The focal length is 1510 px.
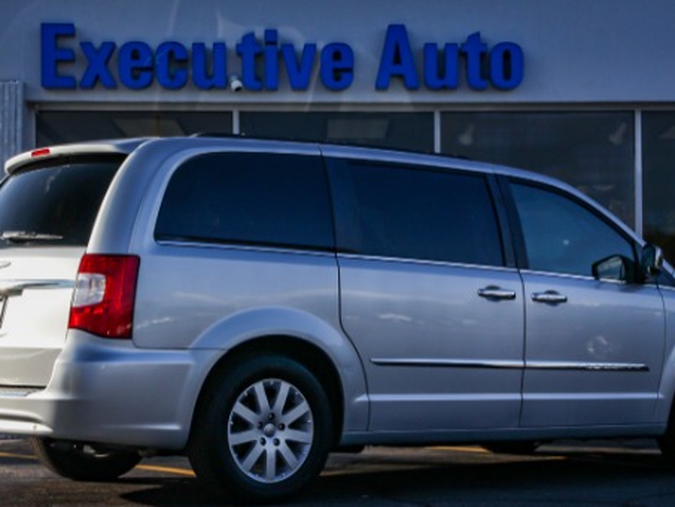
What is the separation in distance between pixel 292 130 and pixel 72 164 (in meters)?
6.42

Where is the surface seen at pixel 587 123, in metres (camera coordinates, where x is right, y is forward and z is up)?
(2.33, 14.02, 1.21)

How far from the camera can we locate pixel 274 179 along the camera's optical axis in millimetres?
7688

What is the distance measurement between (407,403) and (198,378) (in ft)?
4.31

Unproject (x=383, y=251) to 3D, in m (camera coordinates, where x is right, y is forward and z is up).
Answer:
(0.24, 7.96, 0.01)

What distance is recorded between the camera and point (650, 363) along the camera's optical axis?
29.4 ft

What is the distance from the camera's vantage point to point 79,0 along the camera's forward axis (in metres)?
13.6

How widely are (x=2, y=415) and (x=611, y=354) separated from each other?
3.60 metres

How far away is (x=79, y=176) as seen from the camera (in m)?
7.50

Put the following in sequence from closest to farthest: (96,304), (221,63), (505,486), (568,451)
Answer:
1. (96,304)
2. (505,486)
3. (568,451)
4. (221,63)

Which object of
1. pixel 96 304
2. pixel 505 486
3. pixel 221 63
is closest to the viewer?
pixel 96 304

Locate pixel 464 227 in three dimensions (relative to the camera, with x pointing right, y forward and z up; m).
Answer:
(0.71, 8.40, 0.15)

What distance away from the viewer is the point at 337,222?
781 cm

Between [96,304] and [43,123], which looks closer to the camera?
[96,304]

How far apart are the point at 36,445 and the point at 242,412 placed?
1655 millimetres

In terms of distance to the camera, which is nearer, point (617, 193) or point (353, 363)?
point (353, 363)

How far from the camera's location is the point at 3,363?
23.7ft

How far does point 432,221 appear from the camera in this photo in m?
8.26

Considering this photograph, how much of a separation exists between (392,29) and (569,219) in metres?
5.08

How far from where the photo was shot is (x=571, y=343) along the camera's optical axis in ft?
28.2

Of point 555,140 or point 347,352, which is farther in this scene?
point 555,140

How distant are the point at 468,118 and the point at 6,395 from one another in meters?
7.67

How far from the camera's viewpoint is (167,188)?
726 centimetres
